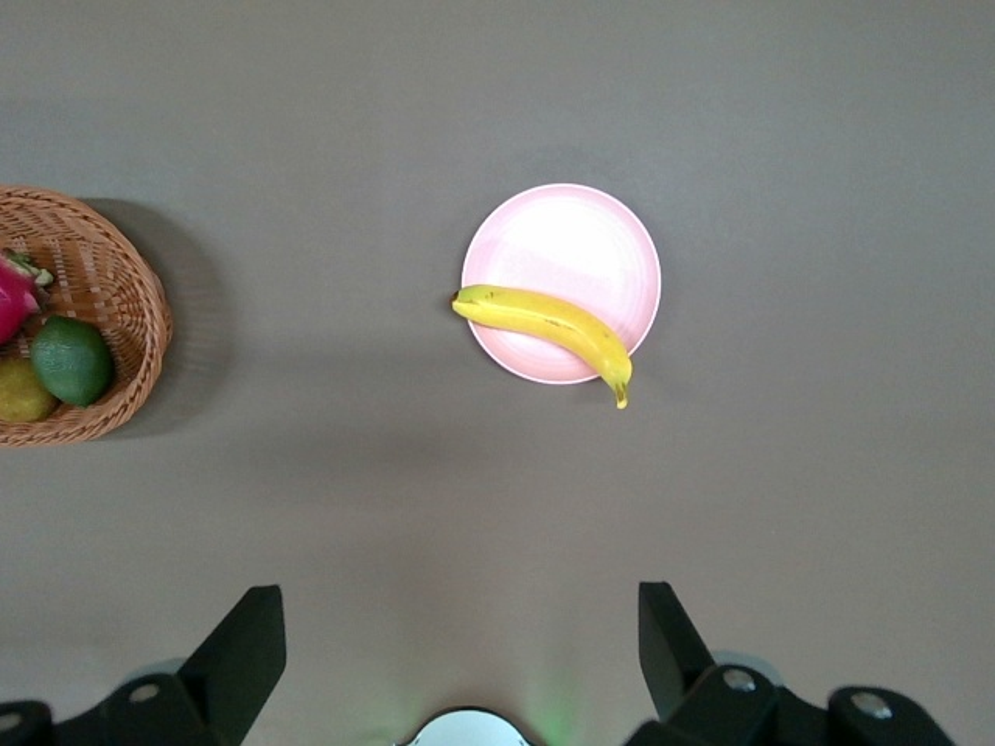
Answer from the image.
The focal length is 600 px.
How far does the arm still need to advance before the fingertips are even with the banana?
Approx. 42.2 centimetres.
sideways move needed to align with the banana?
Around 2.7 centimetres right.
